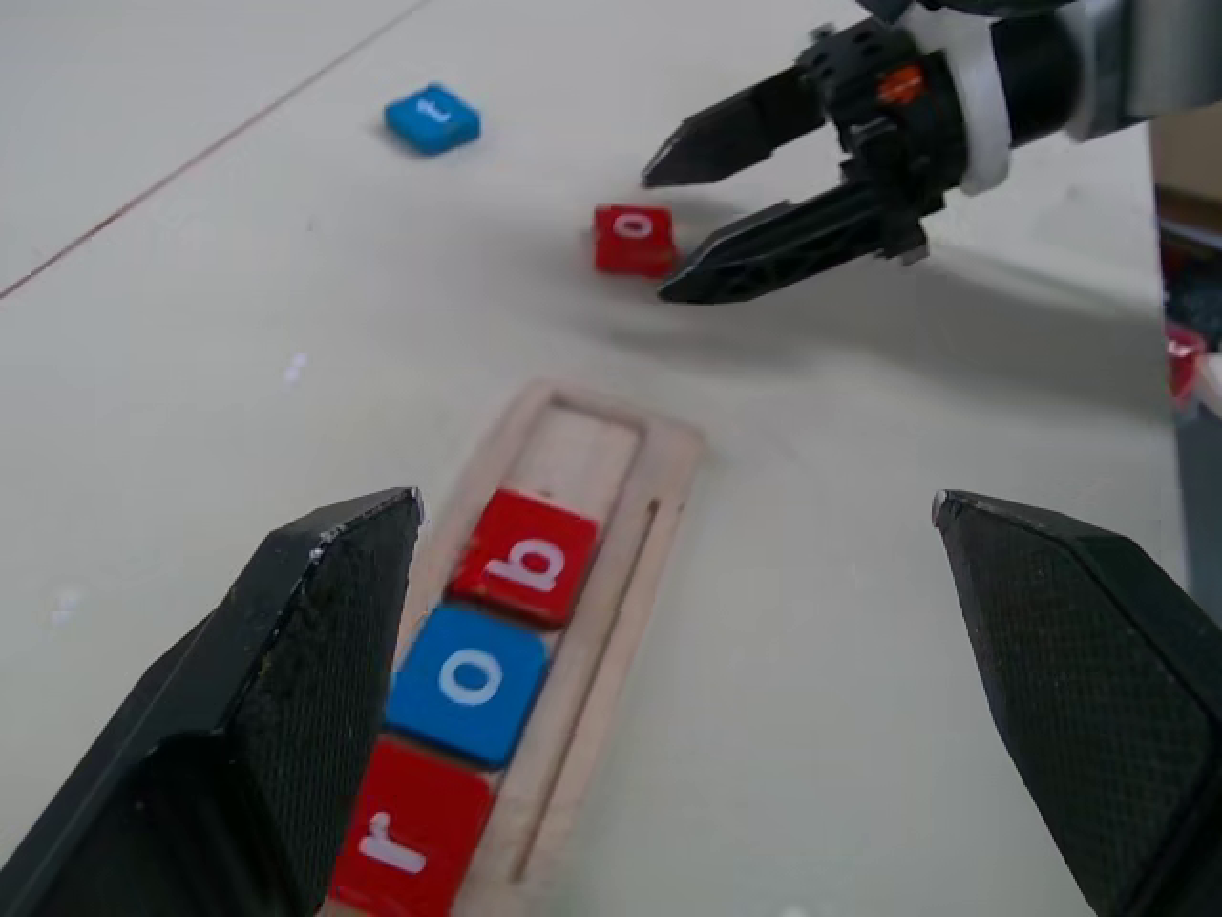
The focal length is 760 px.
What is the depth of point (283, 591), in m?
0.067
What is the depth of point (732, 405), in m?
0.253
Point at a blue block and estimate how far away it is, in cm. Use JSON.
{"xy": [472, 673], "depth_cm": 17.8}
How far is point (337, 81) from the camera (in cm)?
33.7
